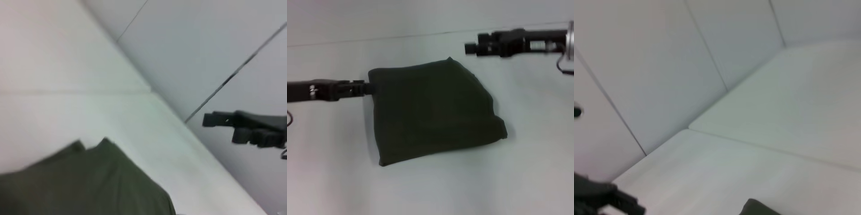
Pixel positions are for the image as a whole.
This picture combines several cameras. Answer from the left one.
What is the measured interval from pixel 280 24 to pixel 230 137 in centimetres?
33.8

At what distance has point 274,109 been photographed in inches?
30.07

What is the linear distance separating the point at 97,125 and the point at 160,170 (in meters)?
0.163

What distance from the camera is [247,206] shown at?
0.718 meters

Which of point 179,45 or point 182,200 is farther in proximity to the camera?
point 179,45

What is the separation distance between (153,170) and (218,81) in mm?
398

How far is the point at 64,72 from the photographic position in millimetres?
614

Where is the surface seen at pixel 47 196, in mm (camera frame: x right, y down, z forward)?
(-98, 92, 292)

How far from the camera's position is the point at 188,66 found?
860 millimetres

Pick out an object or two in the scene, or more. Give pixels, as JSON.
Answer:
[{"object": "dark silhouette", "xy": [211, 120]}]

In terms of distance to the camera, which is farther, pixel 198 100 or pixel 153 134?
pixel 198 100

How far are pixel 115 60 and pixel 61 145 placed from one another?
51.0 cm

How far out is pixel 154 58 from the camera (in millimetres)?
910

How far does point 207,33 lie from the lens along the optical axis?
824 millimetres

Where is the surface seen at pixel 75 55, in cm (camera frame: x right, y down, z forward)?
(-17.0, -13.9, 71.5)

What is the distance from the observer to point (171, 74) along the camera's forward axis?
889 millimetres

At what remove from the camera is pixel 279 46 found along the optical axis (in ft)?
2.432

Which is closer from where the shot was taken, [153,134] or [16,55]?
[16,55]
